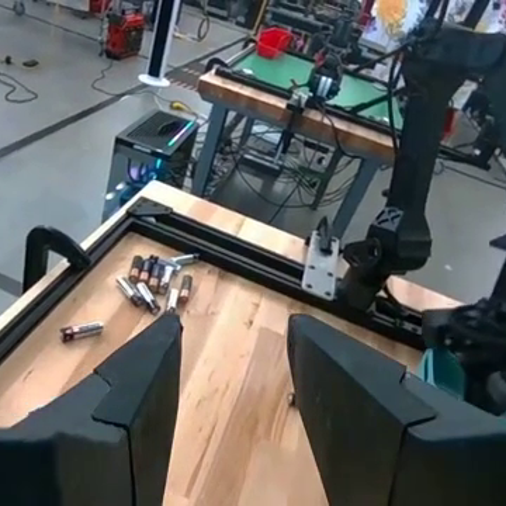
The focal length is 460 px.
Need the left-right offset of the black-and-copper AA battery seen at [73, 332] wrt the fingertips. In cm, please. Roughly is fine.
From here, 16 cm to the left.

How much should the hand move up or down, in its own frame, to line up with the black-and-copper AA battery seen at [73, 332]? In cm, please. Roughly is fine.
Shift 20 cm down.

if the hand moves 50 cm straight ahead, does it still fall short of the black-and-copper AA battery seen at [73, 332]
no

